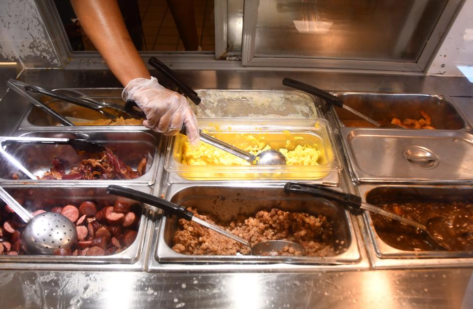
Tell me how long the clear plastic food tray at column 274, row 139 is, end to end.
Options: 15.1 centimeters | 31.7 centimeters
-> 31.7 centimeters
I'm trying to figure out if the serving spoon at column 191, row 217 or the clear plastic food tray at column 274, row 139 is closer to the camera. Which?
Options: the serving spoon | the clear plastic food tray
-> the serving spoon
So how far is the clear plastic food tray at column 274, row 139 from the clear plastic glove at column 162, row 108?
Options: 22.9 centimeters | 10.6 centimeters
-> 22.9 centimeters
